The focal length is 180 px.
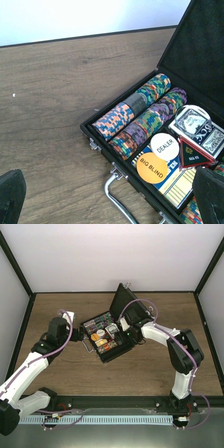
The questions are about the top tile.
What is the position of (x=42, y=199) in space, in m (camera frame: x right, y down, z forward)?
(-0.107, 0.134, 0.276)

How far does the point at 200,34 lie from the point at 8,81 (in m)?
0.400

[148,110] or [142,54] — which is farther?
[142,54]

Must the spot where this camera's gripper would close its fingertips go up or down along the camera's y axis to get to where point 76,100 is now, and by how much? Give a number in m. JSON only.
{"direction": "up", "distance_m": 0.060}

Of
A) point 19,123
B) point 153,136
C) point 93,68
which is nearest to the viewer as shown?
point 153,136

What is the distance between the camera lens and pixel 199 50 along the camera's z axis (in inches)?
12.95

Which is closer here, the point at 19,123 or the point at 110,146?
the point at 110,146

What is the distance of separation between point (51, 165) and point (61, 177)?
29 mm

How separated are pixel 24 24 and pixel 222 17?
0.434 metres

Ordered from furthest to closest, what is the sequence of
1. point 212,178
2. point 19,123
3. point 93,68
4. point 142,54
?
point 142,54 > point 93,68 > point 19,123 > point 212,178

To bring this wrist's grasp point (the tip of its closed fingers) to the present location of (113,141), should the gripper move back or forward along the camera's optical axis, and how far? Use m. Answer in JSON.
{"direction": "forward", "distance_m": 0.187}

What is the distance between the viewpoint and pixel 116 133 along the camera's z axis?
30.8cm

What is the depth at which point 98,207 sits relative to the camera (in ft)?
0.897

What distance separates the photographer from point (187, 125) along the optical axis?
0.320 meters

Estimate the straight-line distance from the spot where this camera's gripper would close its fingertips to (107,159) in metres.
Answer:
0.204

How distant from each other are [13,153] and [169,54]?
1.123 feet

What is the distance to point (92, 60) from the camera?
44.8 centimetres

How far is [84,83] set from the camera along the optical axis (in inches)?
15.99

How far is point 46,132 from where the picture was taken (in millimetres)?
338

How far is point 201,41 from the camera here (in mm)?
319

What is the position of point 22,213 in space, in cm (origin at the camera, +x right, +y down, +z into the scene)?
(-13.3, 15.1, 26.4)

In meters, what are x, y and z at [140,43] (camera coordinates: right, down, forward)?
(0.075, -0.184, 0.491)

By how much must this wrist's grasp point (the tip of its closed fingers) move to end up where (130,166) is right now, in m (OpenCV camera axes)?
(0.028, 0.046, 0.177)

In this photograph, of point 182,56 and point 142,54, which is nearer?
point 182,56

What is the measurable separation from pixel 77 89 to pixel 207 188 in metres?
0.345

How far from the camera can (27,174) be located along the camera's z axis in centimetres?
29.6

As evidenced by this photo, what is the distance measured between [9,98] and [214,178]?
0.401m
